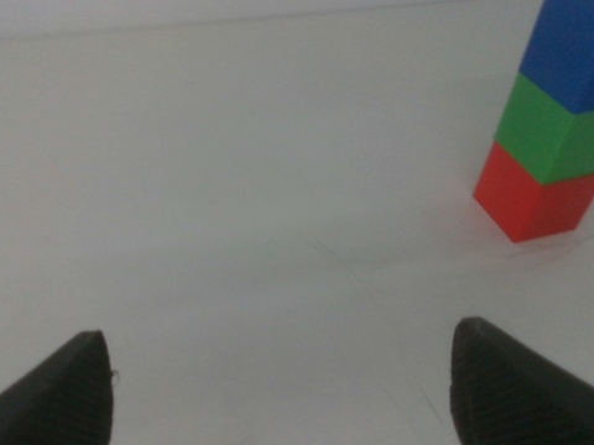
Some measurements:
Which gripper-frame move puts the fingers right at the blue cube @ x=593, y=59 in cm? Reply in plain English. Shift 15.6 cm to the right, 4.3 cm up and 18.4 cm forward.
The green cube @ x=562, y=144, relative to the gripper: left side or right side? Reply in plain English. Right!
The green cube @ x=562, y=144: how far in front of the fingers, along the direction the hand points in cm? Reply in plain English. Around 20.0 cm forward.
